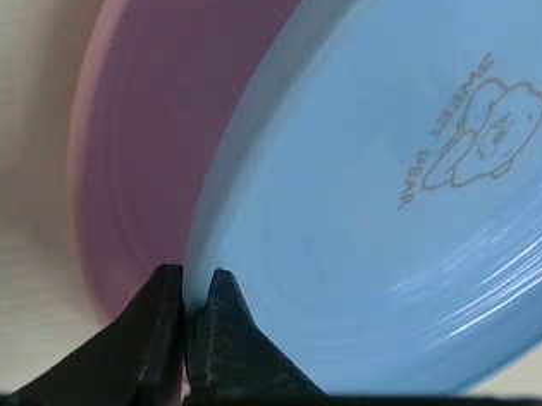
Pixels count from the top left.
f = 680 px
- Farther one, the blue plate at pixel [508, 81] or the point at [310, 43]?
- Looking at the blue plate at pixel [508, 81] and the point at [310, 43], the one further back is the blue plate at pixel [508, 81].
- Farther one, the pink plate at pixel [183, 66] or the point at [73, 389]?
- Looking at the pink plate at pixel [183, 66] and the point at [73, 389], the one further back is the pink plate at pixel [183, 66].
- Farther one, the point at [183, 162] or the point at [319, 200]?
- Looking at the point at [183, 162] and the point at [319, 200], the one further back is the point at [183, 162].
- Farther one, the point at [143, 207] or the point at [458, 62]?
- Looking at the point at [143, 207] and the point at [458, 62], the one further back is the point at [143, 207].
